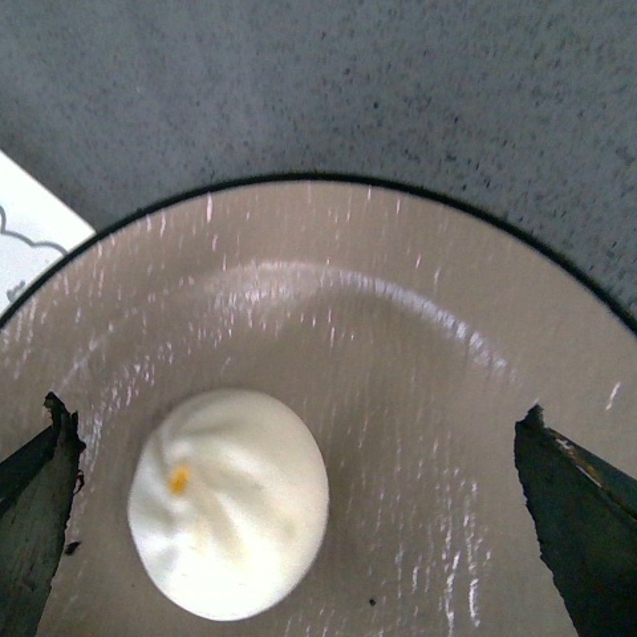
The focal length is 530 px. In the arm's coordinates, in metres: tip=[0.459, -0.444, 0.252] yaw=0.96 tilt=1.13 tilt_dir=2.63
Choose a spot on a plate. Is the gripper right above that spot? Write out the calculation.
Plate: at (409, 325)
Where the gripper would land: (311, 506)
Error right in the image ≈ 0.035 m
Error up in the image ≈ 0.053 m
Image right, in the arm's axes = (cos(yaw), sin(yaw)) = (cos(0.96), sin(0.96)) = (0.574, 0.819)
Image up, in the arm's axes = (-sin(yaw), cos(yaw)) = (-0.819, 0.574)
Move = error right × image right + error up × image up = 0.035 × (0.574, 0.819) + 0.053 × (-0.819, 0.574) = (-0.023, 0.059) m
Goal = tip + move = (0.459, -0.444) + (-0.023, 0.059) = (0.436, -0.385) m
Distance to move = √((-0.023)² + 0.059²) = 0.063 m
Lined up (within 0.02 m)? 0.063 ≥ 0.02, so no
